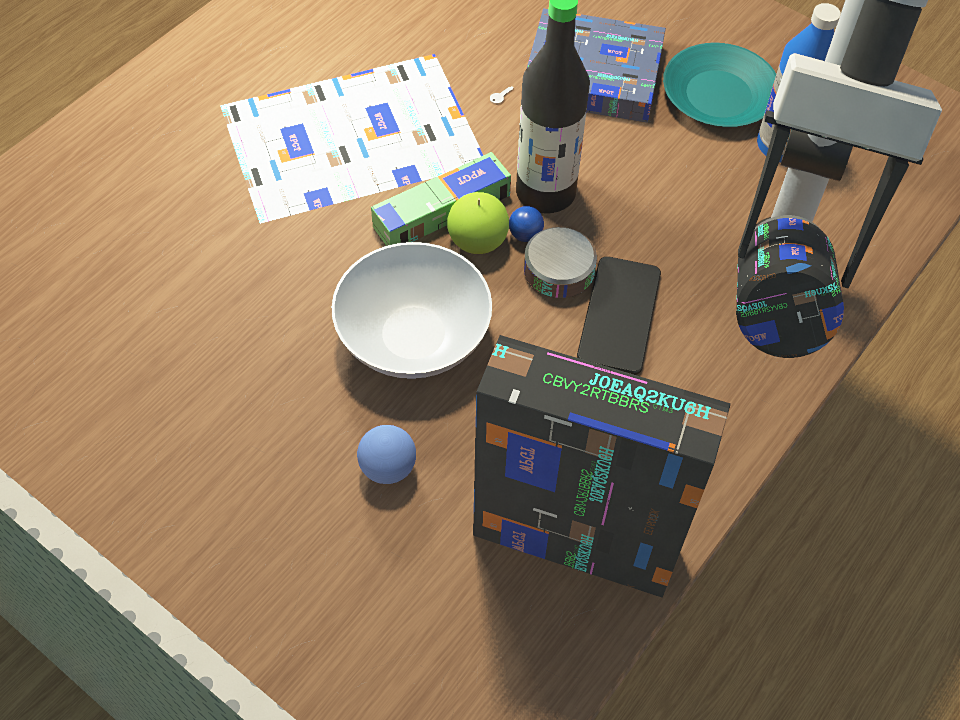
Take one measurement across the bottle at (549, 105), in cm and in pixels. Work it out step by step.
Actual size: about 7.3 cm
Opposite edges: (521, 104), (586, 108)
Apparent size = sqrt((586 - 521)^2 + (108 - 104)^2) = 65 px
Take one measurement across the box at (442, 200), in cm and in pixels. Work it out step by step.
Actual size: about 17.8 cm
Opposite edges: (376, 231), (507, 171)
Apparent size = sqrt((507 - 376)^2 + (231 - 171)^2) = 144 px
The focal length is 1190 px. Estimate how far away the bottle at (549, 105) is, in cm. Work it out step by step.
Depth = focal length * actual size / apparent size = 1190 * 7.3 / 65 = 133.6 cm
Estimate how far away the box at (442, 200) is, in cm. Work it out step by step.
Depth = focal length * actual size / apparent size = 1190 * 17.8 / 144 = 147.1 cm
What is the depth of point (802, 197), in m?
1.315
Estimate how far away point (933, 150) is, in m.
1.541
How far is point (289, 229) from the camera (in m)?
1.455
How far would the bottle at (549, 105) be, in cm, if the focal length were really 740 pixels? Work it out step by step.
Depth = focal length * actual size / apparent size = 740 * 7.3 / 65 = 83.1 cm
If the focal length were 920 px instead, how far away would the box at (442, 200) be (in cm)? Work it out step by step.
Depth = focal length * actual size / apparent size = 920 * 17.8 / 144 = 113.7 cm
